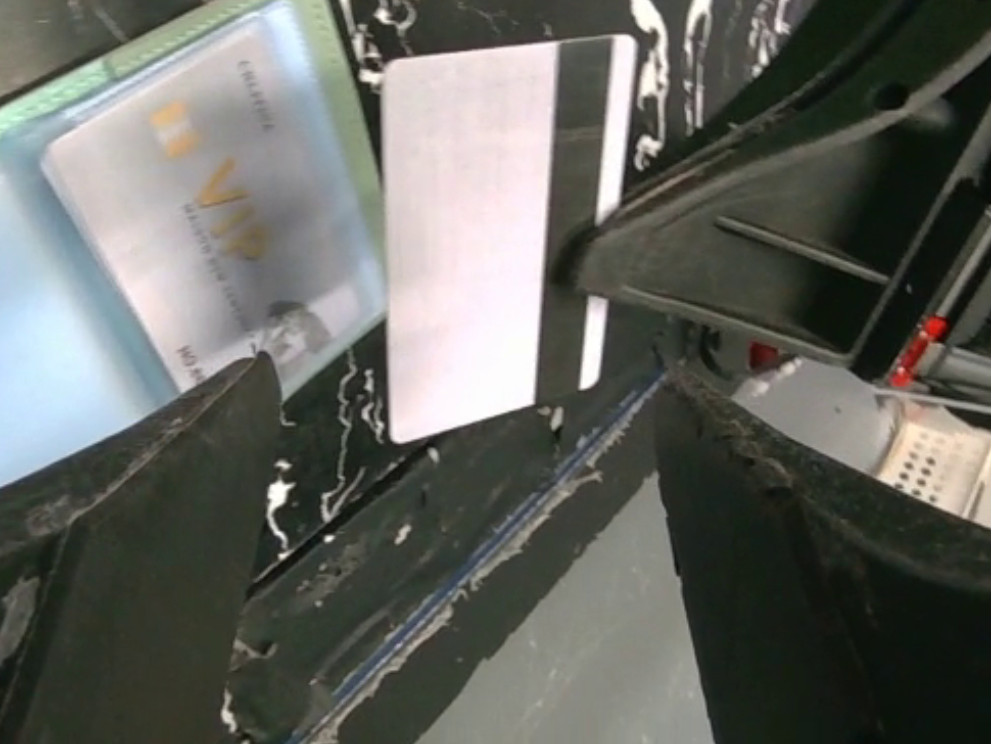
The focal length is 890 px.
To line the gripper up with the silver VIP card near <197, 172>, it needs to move 6 cm to the left.
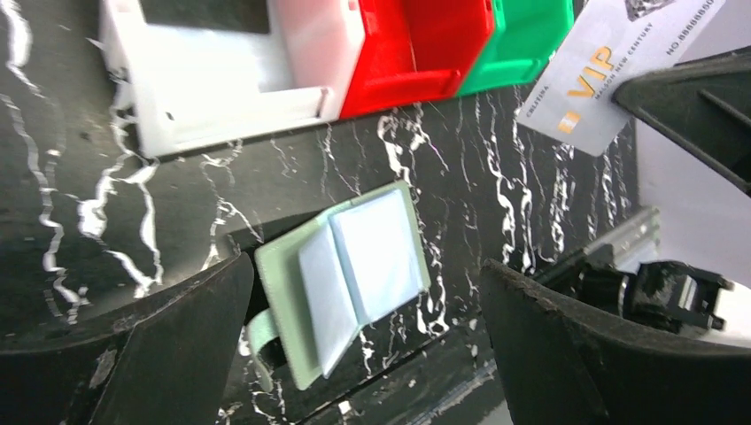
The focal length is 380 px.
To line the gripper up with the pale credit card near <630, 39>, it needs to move 13 cm to the right.
